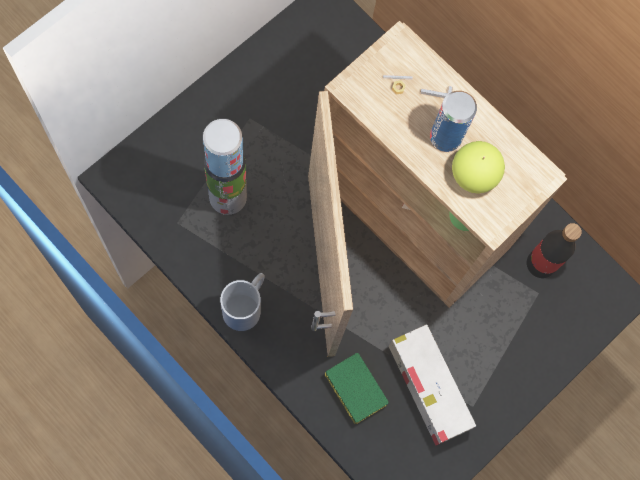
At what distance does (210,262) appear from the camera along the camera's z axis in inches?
85.54

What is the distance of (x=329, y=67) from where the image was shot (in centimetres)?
229.7

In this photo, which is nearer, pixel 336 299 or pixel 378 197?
pixel 336 299

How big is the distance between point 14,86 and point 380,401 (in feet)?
5.631

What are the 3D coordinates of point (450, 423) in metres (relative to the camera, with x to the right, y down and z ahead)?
(0.239, 0.336, 2.044)

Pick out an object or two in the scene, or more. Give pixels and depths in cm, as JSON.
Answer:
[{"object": "bottle", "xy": [553, 251], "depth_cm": 205.3}, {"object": "sponge", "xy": [356, 388], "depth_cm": 209.0}]

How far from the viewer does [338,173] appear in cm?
222.0

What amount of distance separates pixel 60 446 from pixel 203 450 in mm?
382

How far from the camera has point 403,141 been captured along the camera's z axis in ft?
5.906

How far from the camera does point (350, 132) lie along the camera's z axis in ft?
6.391

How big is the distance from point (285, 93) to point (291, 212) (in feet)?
0.833

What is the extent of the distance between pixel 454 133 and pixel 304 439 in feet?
4.959

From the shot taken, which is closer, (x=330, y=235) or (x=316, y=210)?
(x=330, y=235)

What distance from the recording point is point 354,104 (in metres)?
1.813

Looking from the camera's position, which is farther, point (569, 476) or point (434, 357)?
point (569, 476)

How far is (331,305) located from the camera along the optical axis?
1944 millimetres

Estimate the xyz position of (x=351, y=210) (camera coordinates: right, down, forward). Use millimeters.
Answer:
(62, -58, 2213)

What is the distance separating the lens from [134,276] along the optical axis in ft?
10.068
